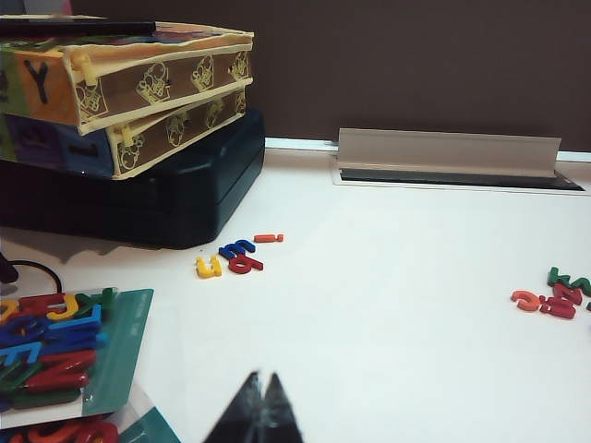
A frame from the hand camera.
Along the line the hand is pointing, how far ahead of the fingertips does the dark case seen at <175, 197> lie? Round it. about 30 cm
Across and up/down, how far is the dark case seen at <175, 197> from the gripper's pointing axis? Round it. 12 cm to the left, then 9 cm down
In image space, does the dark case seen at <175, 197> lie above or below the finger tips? above
